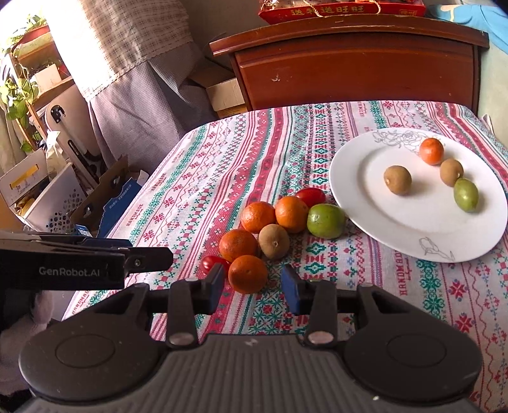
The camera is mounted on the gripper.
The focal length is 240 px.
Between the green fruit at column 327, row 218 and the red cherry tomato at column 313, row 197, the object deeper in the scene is the red cherry tomato.
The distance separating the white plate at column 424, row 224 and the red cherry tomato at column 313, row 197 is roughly 11 cm.
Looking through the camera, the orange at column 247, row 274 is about 15 cm away.
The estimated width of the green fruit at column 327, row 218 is 3 cm.
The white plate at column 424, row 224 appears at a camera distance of 16 cm.
